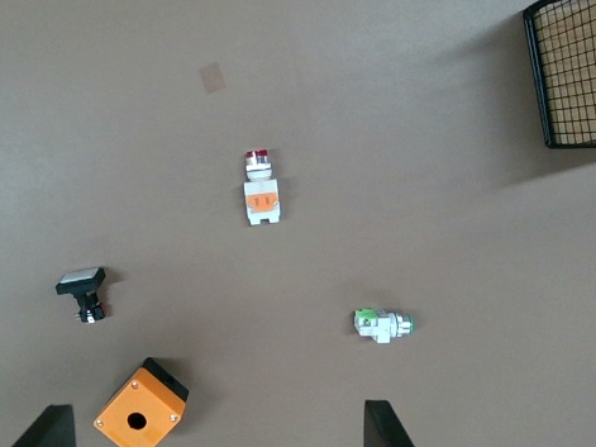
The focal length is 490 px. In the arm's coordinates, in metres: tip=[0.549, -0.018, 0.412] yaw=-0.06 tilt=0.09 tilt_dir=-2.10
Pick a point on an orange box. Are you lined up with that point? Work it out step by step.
Orange box: pixel (146, 409)
Going straight down, the gripper lands at: (258, 224)
Offset right in the picture ~ -0.131 m
Offset up in the picture ~ -0.204 m
Picture right, in the arm's axes = (cos(yaw), sin(yaw)) = (cos(-0.06), sin(-0.06)) = (0.998, -0.060)
Picture up, in the arm's axes = (-sin(yaw), cos(yaw)) = (0.060, 0.998)
Move = offset right * picture right + offset up * picture up = -0.131 * (0.998, -0.060) + (-0.204) * (0.060, 0.998) = (-0.143, -0.196) m
Goal = tip + move = (0.549, -0.018) + (-0.143, -0.196) = (0.406, -0.214) m
Length of the move = sqrt((-0.143)**2 + (-0.196)**2) = 0.243 m
Lined up (within 0.02 m)? 0.243 >= 0.02, so no
